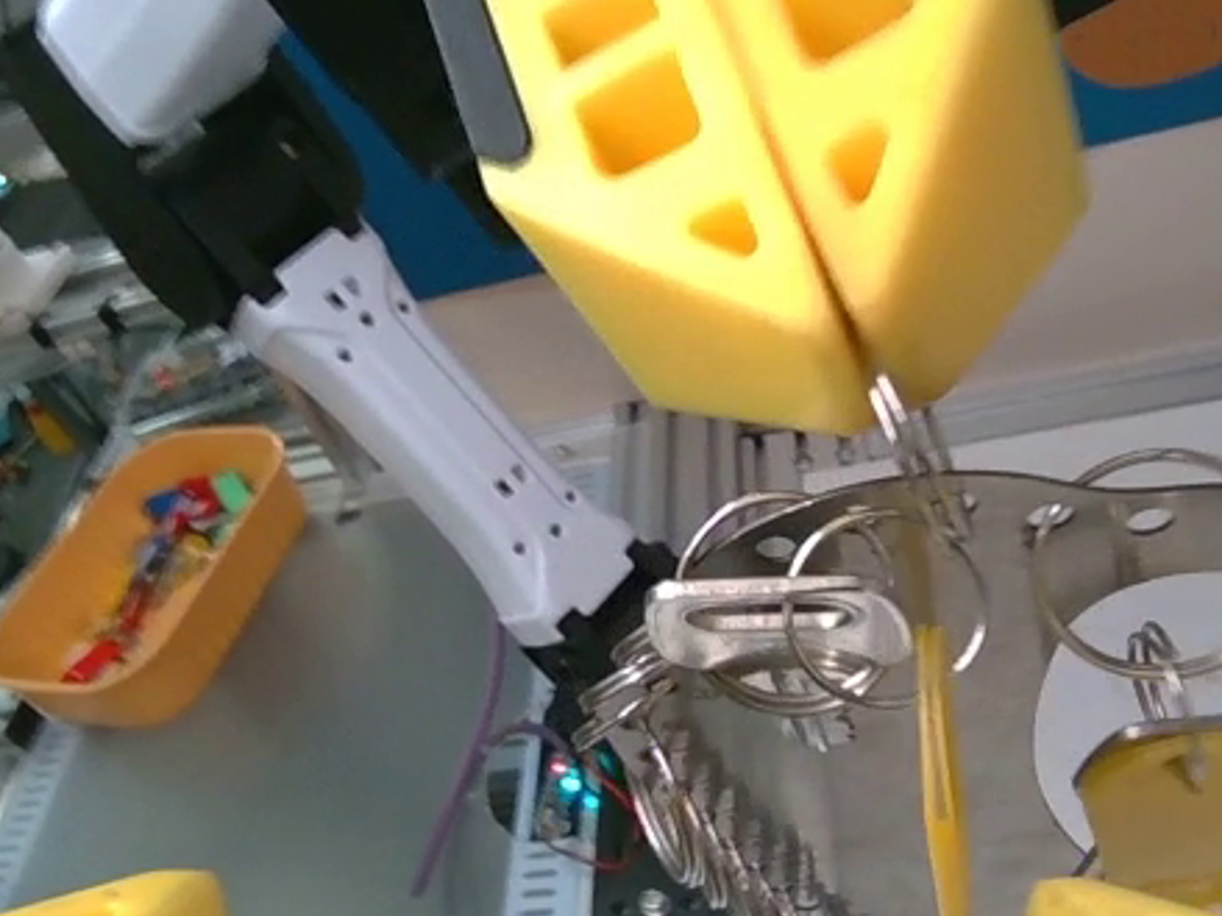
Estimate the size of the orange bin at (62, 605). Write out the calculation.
Physical size: about 25.5 cm
Opposite edges: (57, 714), (255, 428)
Size in pixels = sqrt((255 - 57)^2 + (714 - 428)^2) = 348 px
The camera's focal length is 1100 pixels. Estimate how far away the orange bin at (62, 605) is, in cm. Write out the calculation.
Distance = focal length * physical size / size in pixels = 1100 * 25.5 / 348 = 80.6 cm
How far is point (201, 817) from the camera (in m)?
0.674
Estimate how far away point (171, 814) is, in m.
0.682
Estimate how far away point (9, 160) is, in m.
0.780
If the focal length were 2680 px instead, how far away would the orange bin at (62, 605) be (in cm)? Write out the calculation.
Distance = focal length * physical size / size in pixels = 2680 * 25.5 / 348 = 196.4 cm
